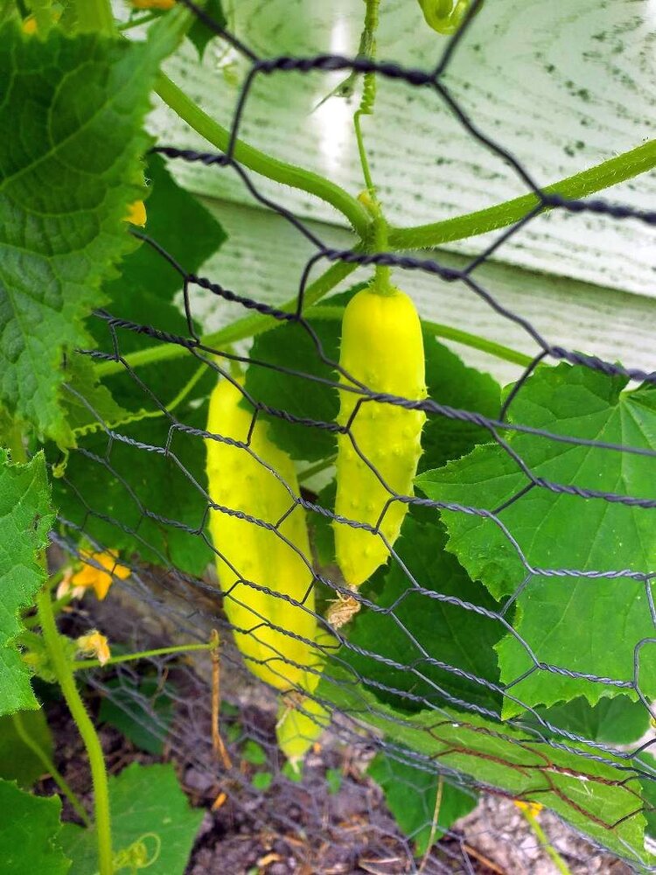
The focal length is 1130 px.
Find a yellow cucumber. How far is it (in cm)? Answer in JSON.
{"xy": [261, 544], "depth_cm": 40.3}
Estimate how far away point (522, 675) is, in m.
0.336
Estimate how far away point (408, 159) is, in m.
0.488
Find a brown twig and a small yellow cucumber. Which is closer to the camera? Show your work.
Brown twig: at (217, 703), depth ≈ 48.6 cm
Small yellow cucumber: at (378, 425), depth ≈ 34.5 cm
Comparison: 34.5 < 48.6
Answer: small yellow cucumber
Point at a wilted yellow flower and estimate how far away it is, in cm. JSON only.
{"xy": [98, 573], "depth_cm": 48.1}
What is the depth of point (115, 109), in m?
0.264
